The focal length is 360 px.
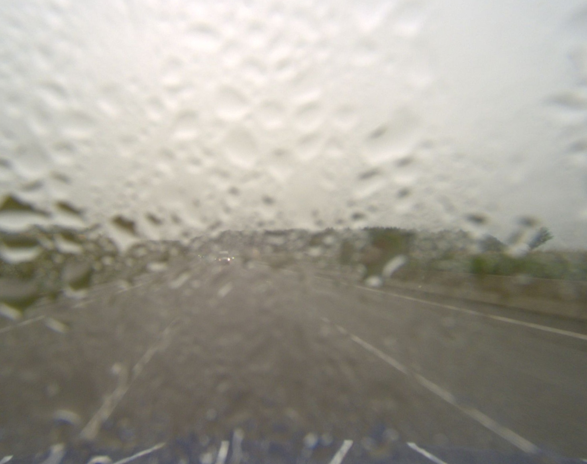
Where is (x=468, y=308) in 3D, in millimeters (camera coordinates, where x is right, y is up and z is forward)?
(4740, -2213, 11209)

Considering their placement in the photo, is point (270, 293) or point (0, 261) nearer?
point (270, 293)

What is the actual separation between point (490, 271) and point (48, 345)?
1180 centimetres

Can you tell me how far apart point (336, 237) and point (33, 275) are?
881 inches

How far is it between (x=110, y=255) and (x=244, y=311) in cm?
3563

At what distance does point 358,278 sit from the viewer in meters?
20.6

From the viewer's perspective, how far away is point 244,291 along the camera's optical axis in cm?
1616

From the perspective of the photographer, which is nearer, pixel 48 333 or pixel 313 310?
pixel 48 333

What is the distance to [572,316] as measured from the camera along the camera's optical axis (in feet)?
28.4

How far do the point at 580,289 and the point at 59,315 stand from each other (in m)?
12.9

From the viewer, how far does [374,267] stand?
19.5 metres

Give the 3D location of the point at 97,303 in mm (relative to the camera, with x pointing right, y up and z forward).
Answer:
(-7524, -2689, 12544)

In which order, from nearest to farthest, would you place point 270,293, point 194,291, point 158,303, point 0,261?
point 158,303 → point 270,293 → point 194,291 → point 0,261

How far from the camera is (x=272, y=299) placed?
1311cm

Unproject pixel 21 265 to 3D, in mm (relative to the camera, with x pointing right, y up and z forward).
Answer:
(-15315, -1803, 17779)

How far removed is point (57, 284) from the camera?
20.4 metres

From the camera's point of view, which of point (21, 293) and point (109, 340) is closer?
point (109, 340)

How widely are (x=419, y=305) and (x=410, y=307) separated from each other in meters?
0.83

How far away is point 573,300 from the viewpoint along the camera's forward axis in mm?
8737

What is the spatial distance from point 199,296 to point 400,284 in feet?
27.3

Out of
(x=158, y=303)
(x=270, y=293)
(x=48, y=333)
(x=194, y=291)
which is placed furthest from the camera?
(x=194, y=291)

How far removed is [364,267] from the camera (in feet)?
68.0

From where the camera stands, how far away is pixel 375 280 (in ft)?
60.9
